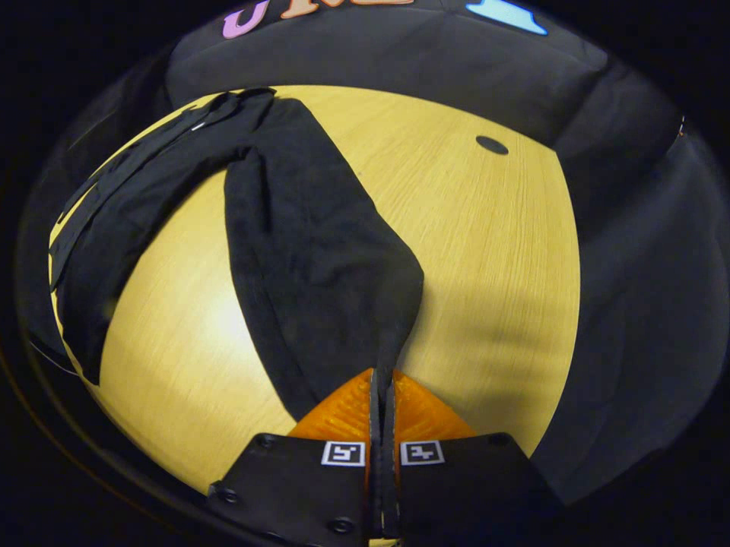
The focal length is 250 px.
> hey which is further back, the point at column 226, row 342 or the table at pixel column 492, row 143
the table at pixel column 492, row 143
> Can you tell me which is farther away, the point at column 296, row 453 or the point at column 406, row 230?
the point at column 406, row 230
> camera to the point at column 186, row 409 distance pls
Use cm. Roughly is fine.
13cm
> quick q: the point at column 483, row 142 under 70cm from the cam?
yes
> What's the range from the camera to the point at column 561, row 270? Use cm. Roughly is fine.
20cm
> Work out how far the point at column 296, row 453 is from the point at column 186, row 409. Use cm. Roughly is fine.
14cm
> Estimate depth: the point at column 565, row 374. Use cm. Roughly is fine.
15cm
